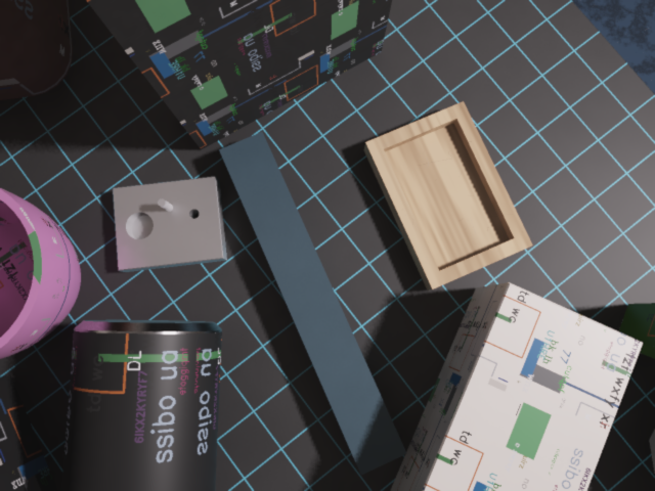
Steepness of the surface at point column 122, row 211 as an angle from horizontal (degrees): 0
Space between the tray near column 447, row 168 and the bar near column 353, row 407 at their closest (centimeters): 5.2
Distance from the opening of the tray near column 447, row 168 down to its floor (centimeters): 0.8
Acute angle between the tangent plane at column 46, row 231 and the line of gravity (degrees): 2
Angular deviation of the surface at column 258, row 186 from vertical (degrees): 90
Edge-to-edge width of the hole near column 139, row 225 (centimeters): 1.6
